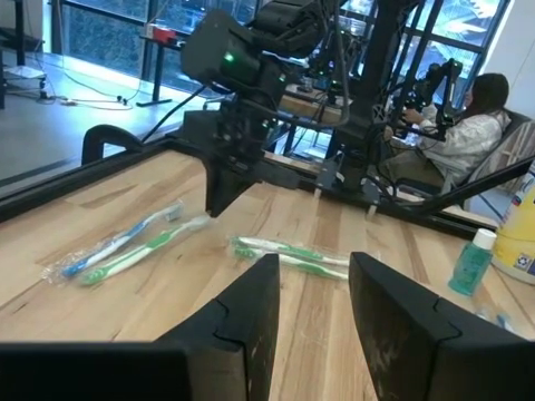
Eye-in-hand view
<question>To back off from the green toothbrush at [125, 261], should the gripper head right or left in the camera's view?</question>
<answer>right</answer>
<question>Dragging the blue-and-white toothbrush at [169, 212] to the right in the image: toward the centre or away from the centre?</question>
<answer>toward the centre</answer>
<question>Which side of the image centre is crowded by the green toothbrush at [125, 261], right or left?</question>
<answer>left</answer>
